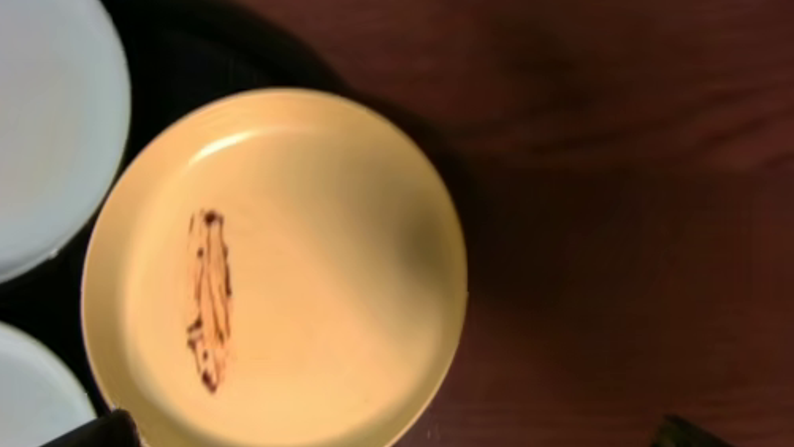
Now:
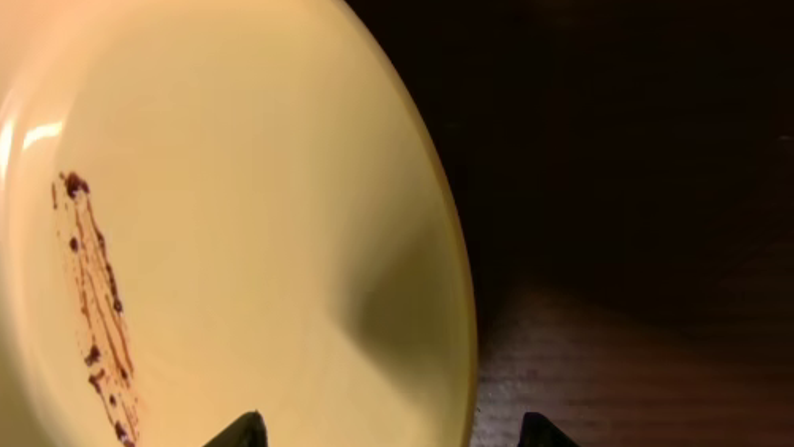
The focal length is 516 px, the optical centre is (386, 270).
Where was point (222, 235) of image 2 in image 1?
[315, 252]
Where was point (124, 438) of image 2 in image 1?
[208, 382]
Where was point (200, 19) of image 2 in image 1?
[329, 147]
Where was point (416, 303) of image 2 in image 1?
[427, 285]
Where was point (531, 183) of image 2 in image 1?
[468, 249]
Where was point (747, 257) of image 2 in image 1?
[560, 290]
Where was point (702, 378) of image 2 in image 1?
[545, 347]
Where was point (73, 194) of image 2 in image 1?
[209, 223]
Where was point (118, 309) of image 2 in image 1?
[227, 293]
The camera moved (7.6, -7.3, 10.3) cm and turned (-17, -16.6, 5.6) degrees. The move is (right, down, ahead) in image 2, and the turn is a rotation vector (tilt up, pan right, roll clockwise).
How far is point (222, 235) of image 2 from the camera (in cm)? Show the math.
Same point in image 1: (315, 252)
Lens distortion: small
With the camera's turn undone = (315, 252) rotated by (17, 16.6, -5.6) degrees = (457, 91)
Shift in x = 457 - 222 = 235 px
Pixels from centre = 457 - 386 = 71 px
Depth = (focal length * move right - pixels from centre * move ahead) / shift = (516 * 7.6 - 71 * 10.3) / 235 = (3921.6 - 731.3) / 235 = 3190.3 / 235 = 13.6 cm
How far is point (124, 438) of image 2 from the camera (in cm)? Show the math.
Same point in image 1: (208, 382)
Lens distortion: small
With the camera's turn undone = (208, 382) rotated by (17, 16.6, -5.6) degrees = (370, 233)
Shift in x = 370 - 124 = 246 px
Pixels from centre = 370 - 386 = -16 px
Depth = (focal length * move right - pixels from centre * move ahead) / shift = (516 * 7.6 - (-16) * 10.3) / 246 = (3921.6 - (-164.8)) / 246 = 4086.4 / 246 = 16.6 cm
